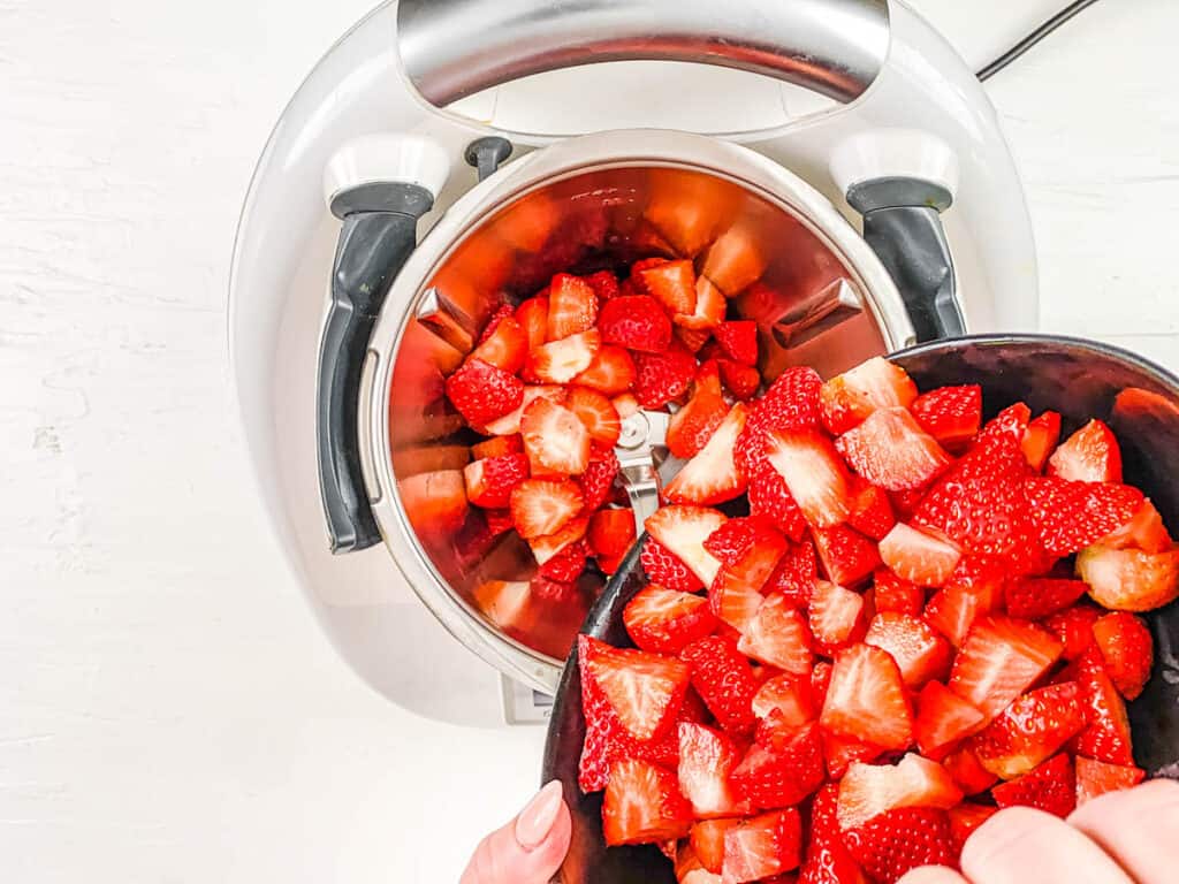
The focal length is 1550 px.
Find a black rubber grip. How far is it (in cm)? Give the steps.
Position in the image: (348, 351)
Edges: (334, 549), (390, 185)
Span in the image = √((390 − 334)² + (549 − 185)²) = 368 px
Actual span ≈ 11.4 cm
Depth = focal length × actual span ÷ span in the image = 1550 × 11.4 ÷ 368 = 48.0 cm
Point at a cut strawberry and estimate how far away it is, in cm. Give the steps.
Position in the image: (894, 789)
Edges: (839, 798), (951, 779)
Span in the image = √((951 − 839)² + (798 − 779)²) = 114 px
Actual span ≈ 2.8 cm
Depth = focal length × actual span ÷ span in the image = 1550 × 2.8 ÷ 114 = 38.1 cm
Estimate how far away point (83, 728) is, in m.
0.608
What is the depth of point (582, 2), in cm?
45.7
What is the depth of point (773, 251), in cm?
50.3
